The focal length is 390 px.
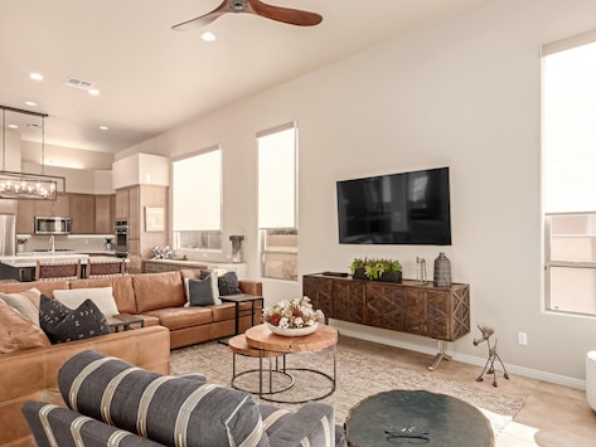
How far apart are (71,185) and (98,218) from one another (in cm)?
102

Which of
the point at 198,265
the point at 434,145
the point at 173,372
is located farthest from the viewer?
the point at 198,265

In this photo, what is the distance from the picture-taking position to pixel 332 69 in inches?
209

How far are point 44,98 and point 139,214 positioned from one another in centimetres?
269

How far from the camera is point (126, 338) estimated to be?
2406 mm

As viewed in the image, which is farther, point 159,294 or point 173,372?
point 159,294

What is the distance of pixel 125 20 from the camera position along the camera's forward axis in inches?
160

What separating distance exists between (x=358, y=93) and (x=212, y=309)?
3.23 m

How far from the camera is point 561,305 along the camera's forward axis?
363 cm

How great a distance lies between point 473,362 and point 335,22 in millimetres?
3821

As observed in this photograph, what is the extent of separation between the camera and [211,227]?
7254mm

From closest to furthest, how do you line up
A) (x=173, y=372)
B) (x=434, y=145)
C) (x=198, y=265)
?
(x=173, y=372)
(x=434, y=145)
(x=198, y=265)

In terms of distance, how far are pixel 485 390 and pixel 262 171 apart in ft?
14.0

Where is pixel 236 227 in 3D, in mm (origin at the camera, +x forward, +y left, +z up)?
(6702, 1073, -68)

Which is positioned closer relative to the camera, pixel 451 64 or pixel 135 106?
pixel 451 64

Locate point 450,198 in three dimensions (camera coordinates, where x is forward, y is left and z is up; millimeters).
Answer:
(4199, -1597, 263)

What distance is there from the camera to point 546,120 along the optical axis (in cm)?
368

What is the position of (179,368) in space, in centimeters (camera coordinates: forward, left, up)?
(375, 116, -142)

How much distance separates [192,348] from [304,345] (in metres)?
2.08

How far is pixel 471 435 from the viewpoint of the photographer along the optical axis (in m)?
1.54

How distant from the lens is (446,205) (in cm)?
416

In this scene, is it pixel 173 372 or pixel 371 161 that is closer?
pixel 173 372

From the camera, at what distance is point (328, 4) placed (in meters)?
3.92
